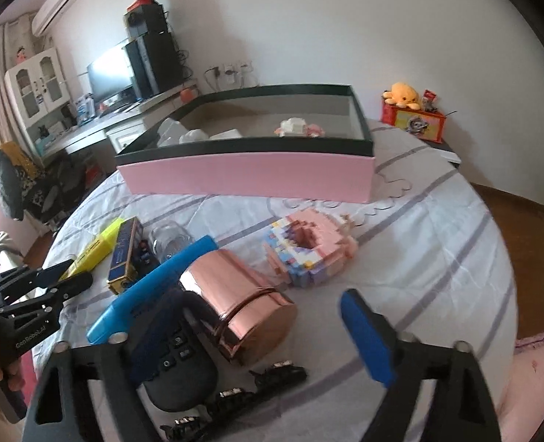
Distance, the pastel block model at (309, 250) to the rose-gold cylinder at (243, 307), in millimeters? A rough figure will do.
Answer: ~57mm
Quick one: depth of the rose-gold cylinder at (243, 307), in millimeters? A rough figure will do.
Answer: ~93mm
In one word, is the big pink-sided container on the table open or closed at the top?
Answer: open
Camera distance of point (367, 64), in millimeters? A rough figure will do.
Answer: ~914mm
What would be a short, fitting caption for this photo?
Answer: Robot gripper over a cluttered table
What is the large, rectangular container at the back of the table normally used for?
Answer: holding or storing items
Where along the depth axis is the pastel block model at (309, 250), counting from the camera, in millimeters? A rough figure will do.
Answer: ~134mm
